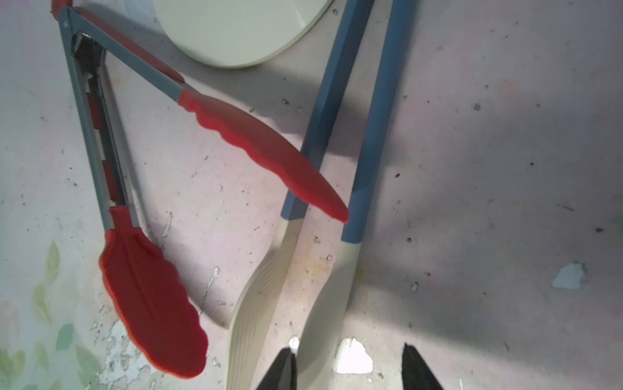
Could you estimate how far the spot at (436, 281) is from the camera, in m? 0.117m.
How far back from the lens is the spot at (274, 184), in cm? 15.2cm.
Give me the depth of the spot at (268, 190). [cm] 15.4cm.
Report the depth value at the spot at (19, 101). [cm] 25.1cm.
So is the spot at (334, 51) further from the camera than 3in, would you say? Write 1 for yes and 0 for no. 1
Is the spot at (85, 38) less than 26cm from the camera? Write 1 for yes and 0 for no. 1
